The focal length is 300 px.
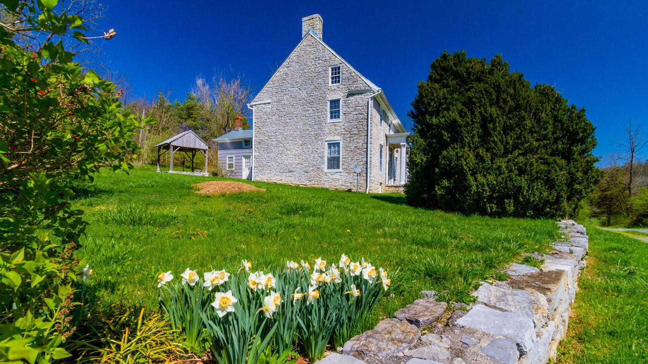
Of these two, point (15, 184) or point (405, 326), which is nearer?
point (15, 184)

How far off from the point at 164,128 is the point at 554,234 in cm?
3607

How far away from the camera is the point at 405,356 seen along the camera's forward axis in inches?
63.0

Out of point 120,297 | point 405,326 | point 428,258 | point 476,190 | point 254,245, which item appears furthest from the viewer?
point 476,190

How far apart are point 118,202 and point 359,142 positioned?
35.0 feet

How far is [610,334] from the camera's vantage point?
2.81 metres

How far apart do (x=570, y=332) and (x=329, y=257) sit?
2.61 metres

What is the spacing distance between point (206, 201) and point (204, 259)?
174 inches

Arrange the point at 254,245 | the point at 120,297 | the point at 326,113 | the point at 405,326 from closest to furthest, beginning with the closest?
1. the point at 405,326
2. the point at 120,297
3. the point at 254,245
4. the point at 326,113

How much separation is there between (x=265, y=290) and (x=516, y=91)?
8843mm

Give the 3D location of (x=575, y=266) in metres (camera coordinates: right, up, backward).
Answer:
(3.23, -1.09, -3.84)

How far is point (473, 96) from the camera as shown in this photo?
26.8 feet

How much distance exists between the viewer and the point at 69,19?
0.88m

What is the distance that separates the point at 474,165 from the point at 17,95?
8439 millimetres

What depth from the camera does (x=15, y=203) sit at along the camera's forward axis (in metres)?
1.08

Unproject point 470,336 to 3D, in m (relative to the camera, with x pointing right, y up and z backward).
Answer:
(0.87, -0.92, -1.77)

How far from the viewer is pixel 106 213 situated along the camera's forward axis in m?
5.23

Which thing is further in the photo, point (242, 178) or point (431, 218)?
point (242, 178)

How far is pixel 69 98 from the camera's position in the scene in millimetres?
1148

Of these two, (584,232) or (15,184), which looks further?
(584,232)

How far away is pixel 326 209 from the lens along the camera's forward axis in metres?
7.24

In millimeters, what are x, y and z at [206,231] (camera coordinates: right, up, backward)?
(-1893, -796, -4824)

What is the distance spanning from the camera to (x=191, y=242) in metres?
4.13
